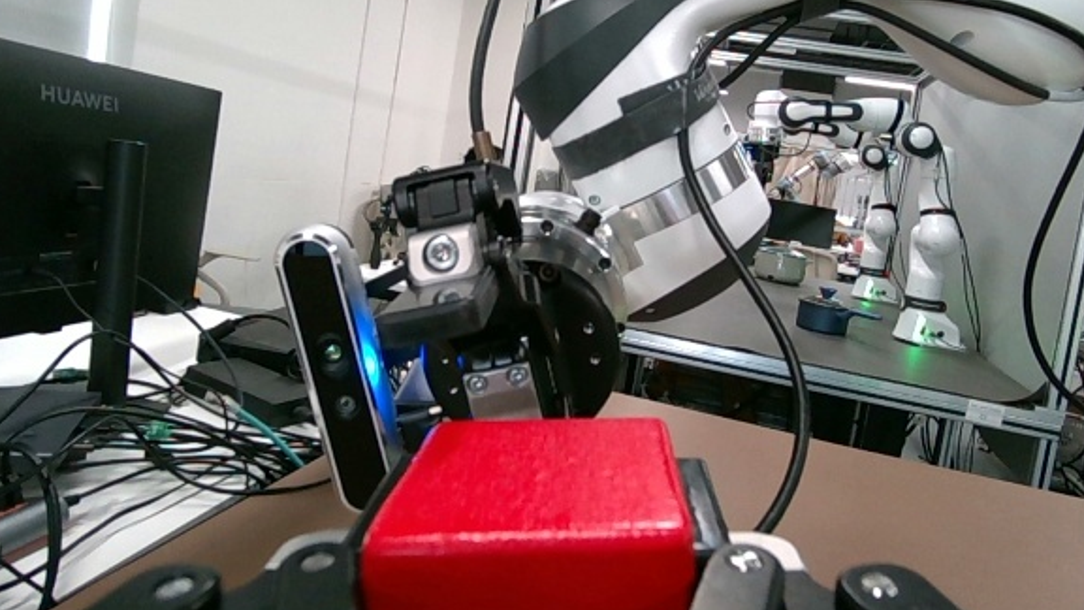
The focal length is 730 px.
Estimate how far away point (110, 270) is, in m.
0.87
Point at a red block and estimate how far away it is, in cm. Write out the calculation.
Position in the image: (527, 539)
Edges: (366, 541), (691, 541)
Span in pixels = 691 − 366 = 325 px
Actual span ≈ 5.0 cm
Distance = focal length × actual span ÷ span in pixels = 730 × 5.0 ÷ 325 = 11.2 cm
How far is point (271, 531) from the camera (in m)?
0.70
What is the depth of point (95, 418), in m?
0.77
